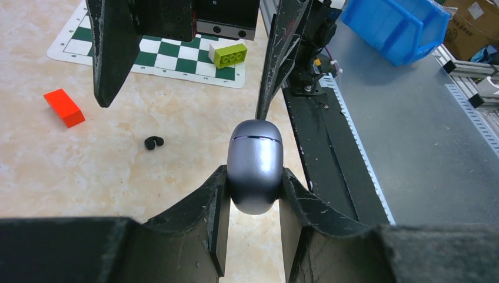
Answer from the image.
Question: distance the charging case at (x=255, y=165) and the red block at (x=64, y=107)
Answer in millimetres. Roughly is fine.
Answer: 357 millimeters.

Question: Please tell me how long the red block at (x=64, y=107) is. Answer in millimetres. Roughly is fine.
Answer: 57 millimeters.

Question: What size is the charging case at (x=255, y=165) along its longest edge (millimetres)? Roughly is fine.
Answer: 45 millimeters.

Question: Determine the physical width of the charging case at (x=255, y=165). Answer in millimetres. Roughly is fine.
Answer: 26 millimeters.

